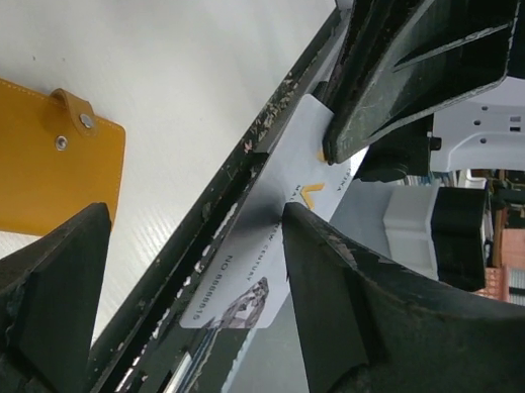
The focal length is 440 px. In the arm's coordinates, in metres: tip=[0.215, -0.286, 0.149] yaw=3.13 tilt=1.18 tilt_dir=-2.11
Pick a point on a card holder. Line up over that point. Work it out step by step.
Card holder: pixel (39, 156)
Going straight down, the gripper lands at: (194, 206)
Offset right in the image ≈ 0.017 m, after correcting for the viewing angle (in raw pixels, the point is left of the landing spot)
Offset up in the image ≈ 0.021 m
Image right, in the arm's axes = (cos(yaw), sin(yaw)) = (cos(3.13), sin(3.13)) = (-1.000, 0.012)
Image up, in the arm's axes = (-sin(yaw), cos(yaw)) = (-0.012, -1.000)
Move = offset right * image right + offset up * image up = 0.017 * (-1.000, 0.012) + 0.021 * (-0.012, -1.000) = (-0.017, -0.021) m
Goal = tip + move = (0.215, -0.286) + (-0.017, -0.021) = (0.198, -0.307) m
Distance to move = sqrt((-0.017)^2 + (-0.021)^2) = 0.027 m
Lined up to begin with (within 0.02 m)? 0.027 >= 0.02, so no
